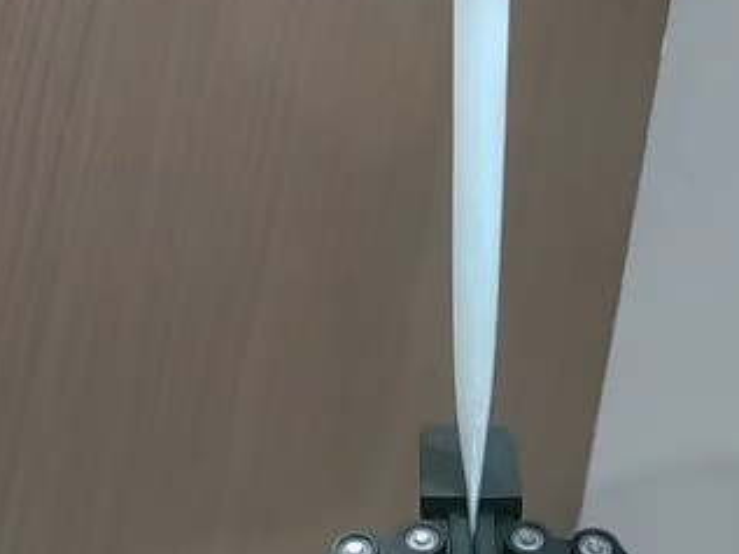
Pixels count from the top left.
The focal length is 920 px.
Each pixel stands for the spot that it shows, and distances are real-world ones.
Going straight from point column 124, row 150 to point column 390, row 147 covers 146 millimetres.
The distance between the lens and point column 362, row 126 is 441 millimetres.
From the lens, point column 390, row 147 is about 456 millimetres away.
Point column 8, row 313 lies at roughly 330 millimetres from the camera.
